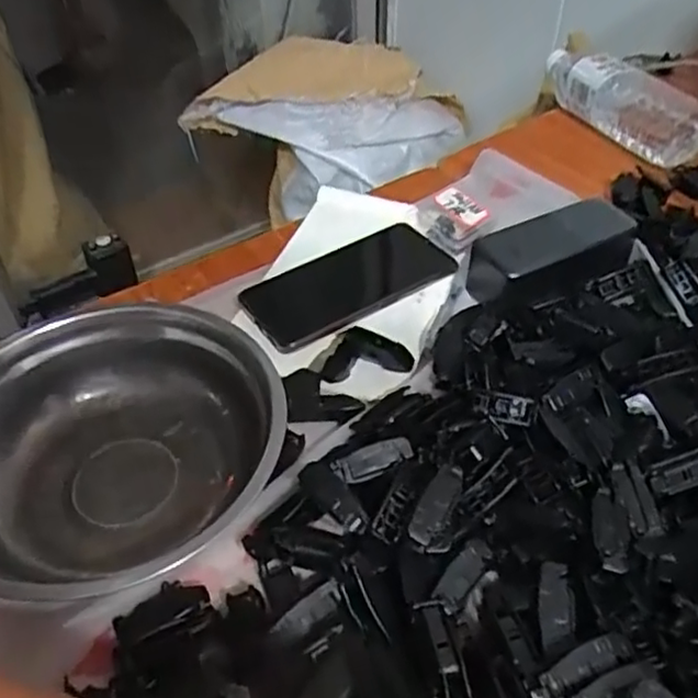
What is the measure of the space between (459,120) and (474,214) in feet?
2.179

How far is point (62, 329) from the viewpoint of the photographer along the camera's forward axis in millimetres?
447

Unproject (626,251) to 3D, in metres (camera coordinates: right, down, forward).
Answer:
(0.218, -0.076, 0.540)

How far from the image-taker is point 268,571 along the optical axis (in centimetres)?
38.5

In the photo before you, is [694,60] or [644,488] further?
[694,60]

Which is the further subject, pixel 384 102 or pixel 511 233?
pixel 384 102

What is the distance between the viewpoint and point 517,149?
2.441 ft

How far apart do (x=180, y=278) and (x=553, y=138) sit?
0.429 metres

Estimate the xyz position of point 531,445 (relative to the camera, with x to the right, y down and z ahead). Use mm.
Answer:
(105, 55, 396)

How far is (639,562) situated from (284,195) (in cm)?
88.6

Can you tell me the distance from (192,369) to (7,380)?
0.114m

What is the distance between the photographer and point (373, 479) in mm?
401

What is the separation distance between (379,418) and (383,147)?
81.4 cm

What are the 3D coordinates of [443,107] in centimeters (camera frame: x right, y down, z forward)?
(16.4, -41.7, 118.4)

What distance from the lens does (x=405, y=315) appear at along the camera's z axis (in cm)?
52.6

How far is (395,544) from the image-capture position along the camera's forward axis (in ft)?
1.172

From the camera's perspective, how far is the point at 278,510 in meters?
0.390

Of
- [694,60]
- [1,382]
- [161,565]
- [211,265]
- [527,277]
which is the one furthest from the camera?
[694,60]

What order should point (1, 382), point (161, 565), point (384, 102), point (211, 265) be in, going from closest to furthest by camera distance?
point (161, 565) → point (1, 382) → point (211, 265) → point (384, 102)

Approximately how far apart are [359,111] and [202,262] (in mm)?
649

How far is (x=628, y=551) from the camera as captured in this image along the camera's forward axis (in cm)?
33.7

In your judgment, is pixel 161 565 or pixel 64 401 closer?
pixel 161 565

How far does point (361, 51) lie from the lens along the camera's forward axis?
1.161 m
